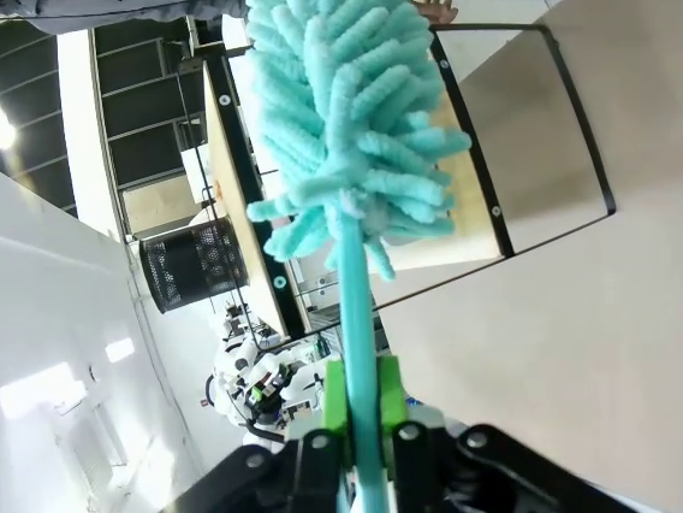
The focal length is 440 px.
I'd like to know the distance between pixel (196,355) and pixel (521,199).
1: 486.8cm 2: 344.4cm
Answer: 1
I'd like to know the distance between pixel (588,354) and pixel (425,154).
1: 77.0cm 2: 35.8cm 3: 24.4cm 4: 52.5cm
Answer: 4
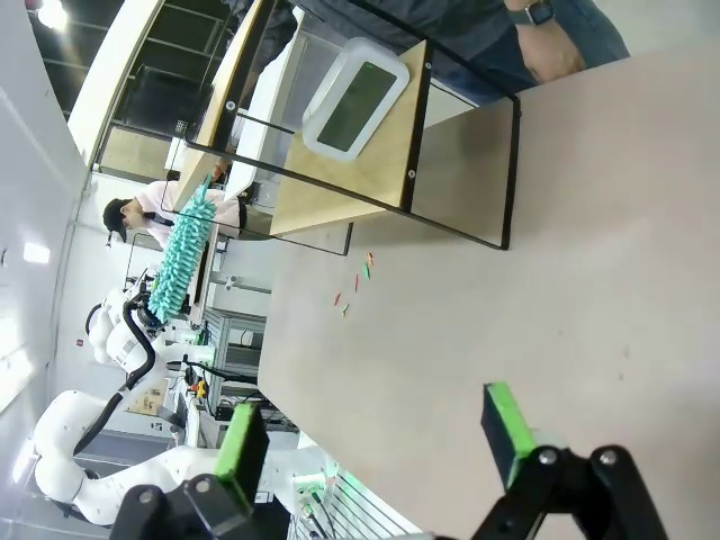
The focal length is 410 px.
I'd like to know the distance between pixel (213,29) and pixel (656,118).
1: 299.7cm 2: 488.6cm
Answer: 2
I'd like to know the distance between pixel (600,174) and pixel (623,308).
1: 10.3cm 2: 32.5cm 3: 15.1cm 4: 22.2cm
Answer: 3
